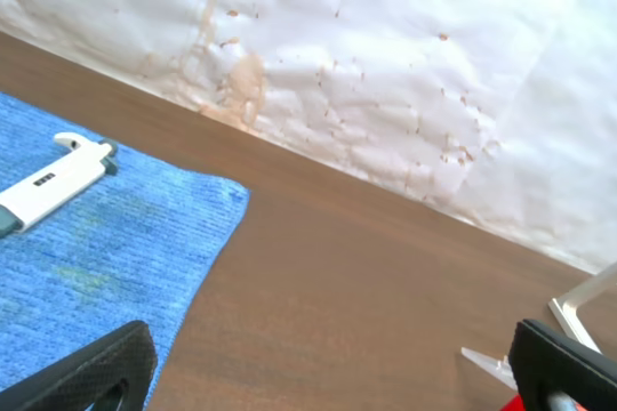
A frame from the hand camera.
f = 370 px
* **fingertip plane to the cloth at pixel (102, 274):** 14.7 cm.
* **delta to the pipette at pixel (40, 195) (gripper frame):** Left by 23.9 cm, down by 4.9 cm, forward by 18.1 cm.
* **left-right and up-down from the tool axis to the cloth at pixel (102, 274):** Left by 17.9 cm, down by 9.8 cm.
